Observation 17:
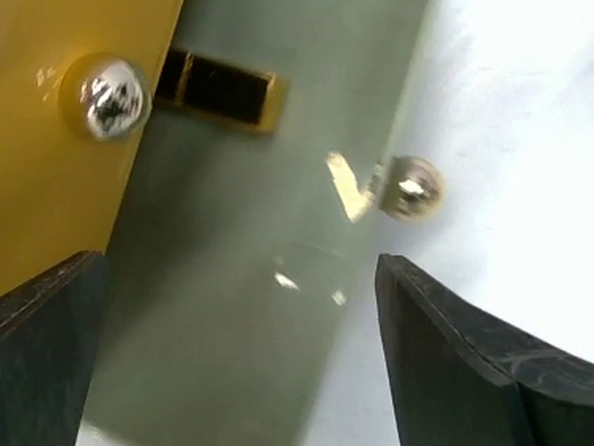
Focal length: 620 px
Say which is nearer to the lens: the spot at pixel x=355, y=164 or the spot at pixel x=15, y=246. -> The spot at pixel x=15, y=246.
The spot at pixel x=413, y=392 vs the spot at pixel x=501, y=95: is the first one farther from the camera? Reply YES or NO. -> NO.
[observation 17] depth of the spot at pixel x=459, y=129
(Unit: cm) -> Approx. 26.7 centimetres.
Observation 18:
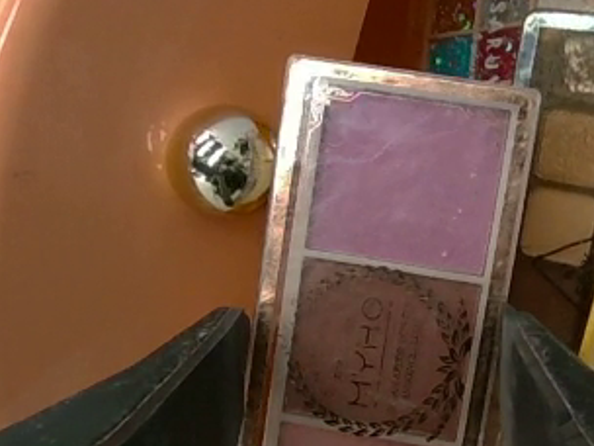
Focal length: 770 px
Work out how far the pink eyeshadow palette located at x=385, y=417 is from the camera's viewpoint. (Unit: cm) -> Approx. 14.0 centimetres.
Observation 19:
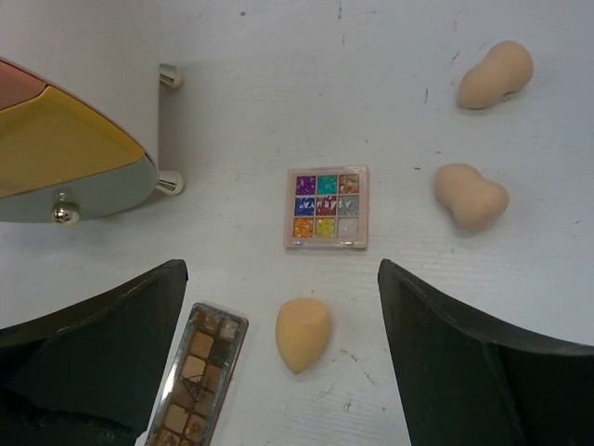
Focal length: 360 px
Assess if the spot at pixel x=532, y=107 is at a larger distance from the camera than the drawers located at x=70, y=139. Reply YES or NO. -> YES.
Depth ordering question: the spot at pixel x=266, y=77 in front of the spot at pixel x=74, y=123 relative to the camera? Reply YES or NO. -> NO.
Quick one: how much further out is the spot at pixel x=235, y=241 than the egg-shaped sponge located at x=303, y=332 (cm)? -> Approx. 7.4 centimetres.
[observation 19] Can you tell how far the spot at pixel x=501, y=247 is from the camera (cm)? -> Approx. 27.1 centimetres.
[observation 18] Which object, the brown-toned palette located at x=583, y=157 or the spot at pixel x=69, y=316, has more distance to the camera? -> The brown-toned palette located at x=583, y=157.
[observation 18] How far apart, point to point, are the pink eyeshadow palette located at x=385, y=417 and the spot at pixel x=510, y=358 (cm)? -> Approx. 2.7 centimetres.
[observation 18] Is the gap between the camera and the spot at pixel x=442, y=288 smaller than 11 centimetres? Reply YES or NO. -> NO.
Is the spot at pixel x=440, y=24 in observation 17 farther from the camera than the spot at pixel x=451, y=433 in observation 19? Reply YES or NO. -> YES.
